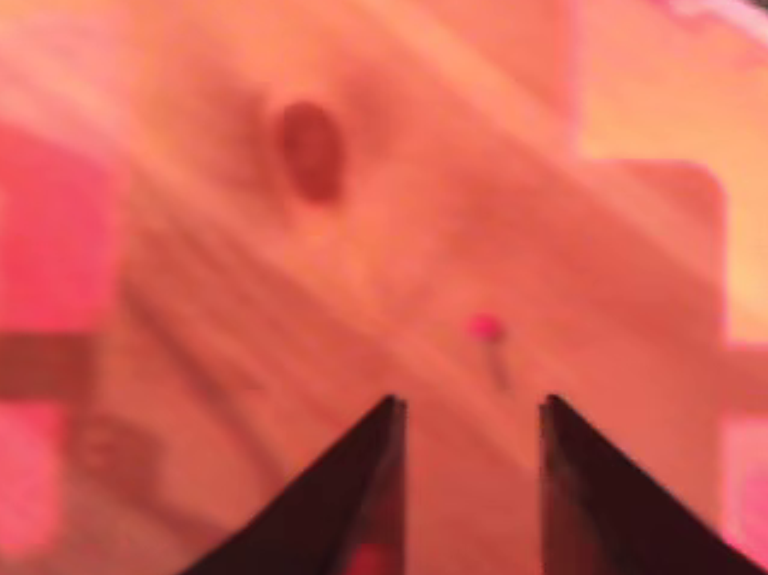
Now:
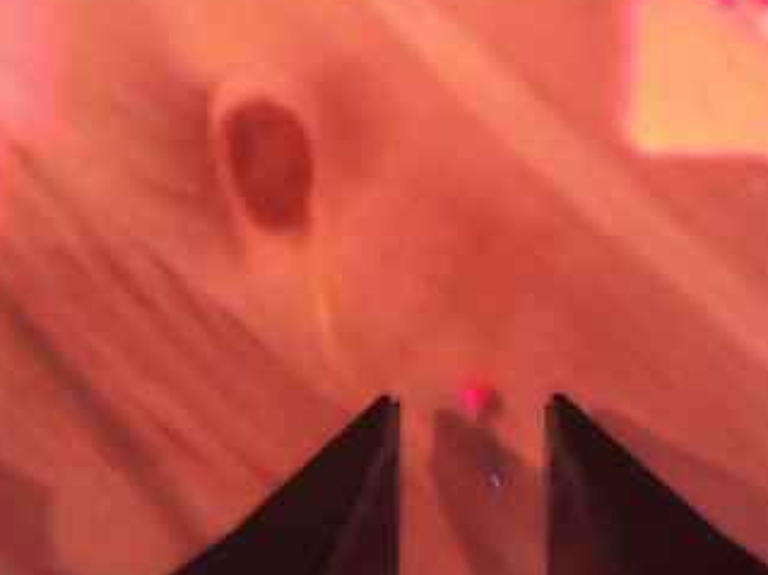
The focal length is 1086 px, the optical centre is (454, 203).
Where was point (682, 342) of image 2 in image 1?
[648, 273]
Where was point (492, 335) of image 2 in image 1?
[496, 278]
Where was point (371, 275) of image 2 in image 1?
[397, 235]
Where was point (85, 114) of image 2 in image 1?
[169, 122]
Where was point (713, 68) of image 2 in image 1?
[652, 51]
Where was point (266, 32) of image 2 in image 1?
[305, 49]
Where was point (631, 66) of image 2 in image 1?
[589, 54]
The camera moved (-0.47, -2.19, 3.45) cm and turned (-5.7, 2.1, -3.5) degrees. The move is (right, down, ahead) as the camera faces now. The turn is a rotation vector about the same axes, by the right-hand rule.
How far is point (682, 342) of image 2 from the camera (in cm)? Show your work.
Match in image 1: (648, 273)
Lens distortion: small
With the camera's turn undone = (648, 273) rotated by (5.7, -2.1, 3.5) degrees = (606, 175)
Parallax in y = 175 − 342 = -167 px
Pixels from centre = 175 − 203 = -28 px
Depth = (focal length × move down − pixels from centre × move ahead) / parallax = (1086 × (-2.19) − (-28) × 3.45) / (-167) = (-2378.34 − (-96.6)) / (-167) = -2281.74 / (-167) = 13.7 cm
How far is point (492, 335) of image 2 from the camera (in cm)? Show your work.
Match in image 1: (496, 278)
Lens distortion: small
With the camera's turn undone = (496, 278) rotated by (5.7, -2.1, 3.5) degrees = (455, 171)
Parallax in y = 171 − 335 = -164 px
Pixels from centre = 171 − 203 = -32 px
Depth = (focal length × move down − pixels from centre × move ahead) / parallax = (1086 × (-2.19) − (-32) × 3.45) / (-164) = (-2378.34 − (-110.4)) / (-164) = -2267.94 / (-164) = 13.8 cm
